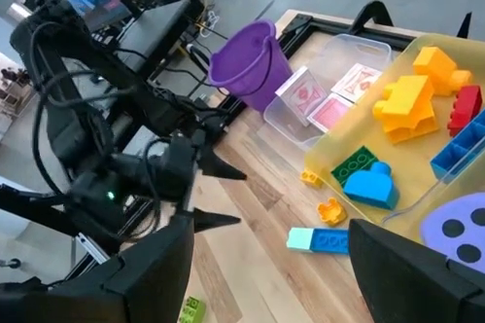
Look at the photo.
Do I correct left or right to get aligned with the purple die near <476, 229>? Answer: Right
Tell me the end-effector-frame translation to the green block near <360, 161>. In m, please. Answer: Right by 0.158 meters, then down by 0.083 meters, then forward by 0.337 meters
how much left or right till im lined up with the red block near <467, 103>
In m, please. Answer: Right by 0.266 meters
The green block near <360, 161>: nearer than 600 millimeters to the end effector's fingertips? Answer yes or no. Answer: Yes
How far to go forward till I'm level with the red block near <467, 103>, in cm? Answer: 29.6 centimeters
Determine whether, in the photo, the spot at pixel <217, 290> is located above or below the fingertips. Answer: Below
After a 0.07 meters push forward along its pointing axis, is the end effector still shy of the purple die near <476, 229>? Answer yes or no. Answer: Yes
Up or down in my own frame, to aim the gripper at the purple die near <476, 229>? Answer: Down
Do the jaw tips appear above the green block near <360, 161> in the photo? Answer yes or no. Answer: No
